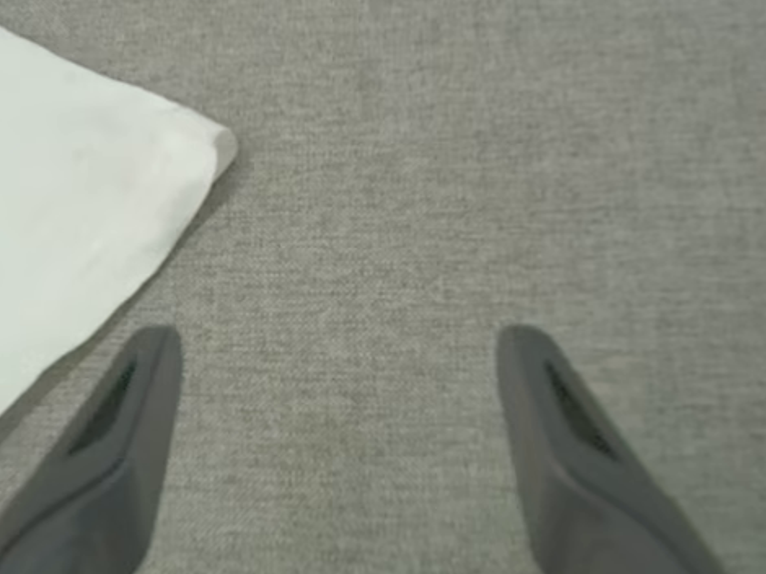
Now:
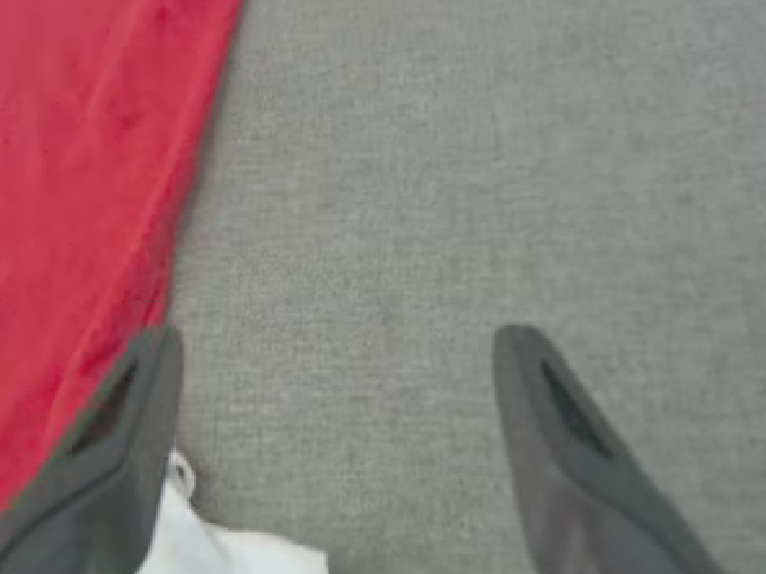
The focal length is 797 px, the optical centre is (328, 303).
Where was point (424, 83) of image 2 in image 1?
out of view
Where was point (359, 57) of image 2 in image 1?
out of view
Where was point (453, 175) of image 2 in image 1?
out of view
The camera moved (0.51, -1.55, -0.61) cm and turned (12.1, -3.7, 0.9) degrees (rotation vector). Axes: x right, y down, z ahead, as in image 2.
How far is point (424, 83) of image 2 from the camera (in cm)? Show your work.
Match in image 1: out of view, so can't triangulate
Depth ≈ 24.4 cm
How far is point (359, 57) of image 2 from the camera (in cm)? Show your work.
Match in image 1: out of view, so can't triangulate
Depth ≈ 25.9 cm
